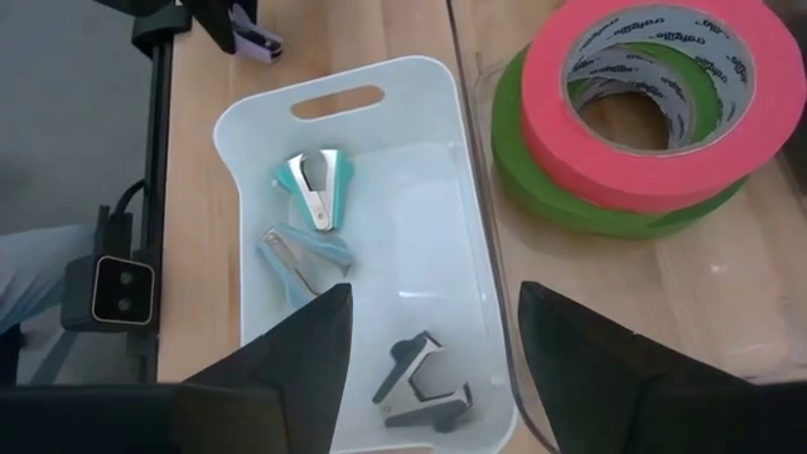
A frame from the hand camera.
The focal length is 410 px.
Query: fingertips to the pink tape roll at [656, 88], forward component along the gripper's pointing direction only?
Result: 0.145m along the approach axis.
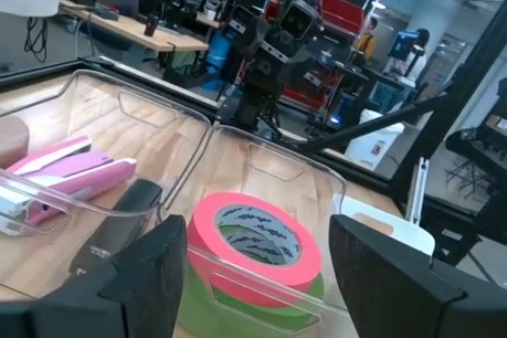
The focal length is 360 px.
Query: fingertips to the green tape at [225, 306], forward component along the gripper's pointing direction only?
Result: 0.126m along the approach axis.
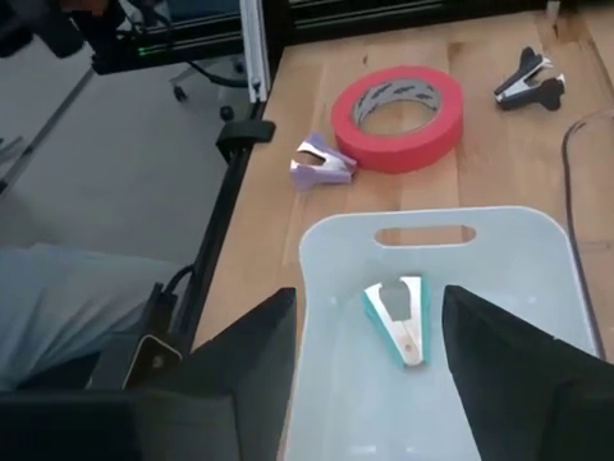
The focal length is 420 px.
Query: fingertips to the teal staple remover at [399, 318], forward component along the gripper's pointing direction only?
Result: 0.129m along the approach axis.
